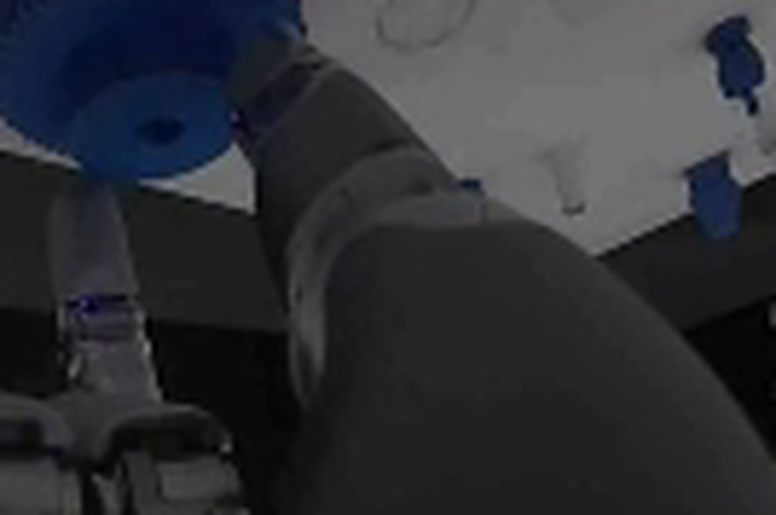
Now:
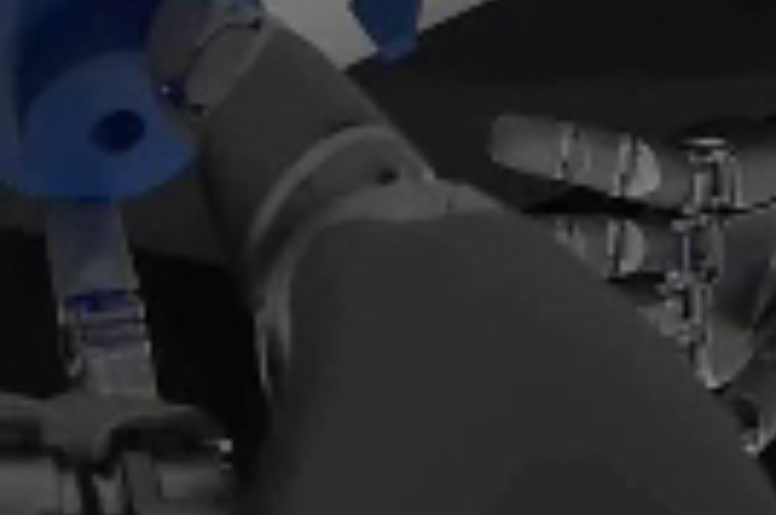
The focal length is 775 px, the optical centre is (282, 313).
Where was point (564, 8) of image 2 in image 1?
out of view
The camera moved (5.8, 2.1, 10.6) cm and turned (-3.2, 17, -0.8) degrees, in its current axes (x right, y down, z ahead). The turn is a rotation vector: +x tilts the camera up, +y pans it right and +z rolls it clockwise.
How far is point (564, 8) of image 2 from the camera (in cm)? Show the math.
Same point in image 1: out of view, so can't triangulate
Depth ≈ 30.2 cm
